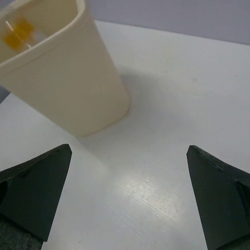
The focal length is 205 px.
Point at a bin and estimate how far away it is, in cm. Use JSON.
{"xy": [69, 88], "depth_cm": 37.1}
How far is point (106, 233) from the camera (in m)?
0.388
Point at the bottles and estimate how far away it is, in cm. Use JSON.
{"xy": [15, 32], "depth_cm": 42.3}
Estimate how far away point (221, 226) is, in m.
0.090
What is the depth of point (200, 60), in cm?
53.1
